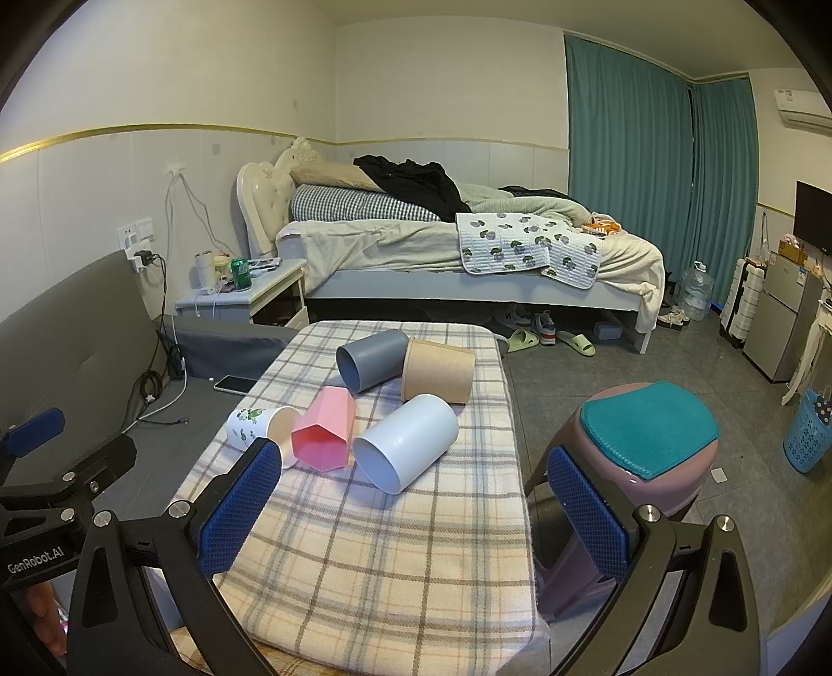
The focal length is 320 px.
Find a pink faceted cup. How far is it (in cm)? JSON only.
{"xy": [325, 434], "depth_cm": 32.1}
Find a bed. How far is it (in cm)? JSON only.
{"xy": [390, 284], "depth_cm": 144.0}
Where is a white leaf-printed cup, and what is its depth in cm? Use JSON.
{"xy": [255, 427], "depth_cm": 31.3}
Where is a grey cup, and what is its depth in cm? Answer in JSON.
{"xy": [372, 359], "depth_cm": 44.5}
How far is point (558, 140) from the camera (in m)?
2.186
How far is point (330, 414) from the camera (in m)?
0.339
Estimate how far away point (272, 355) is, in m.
0.779
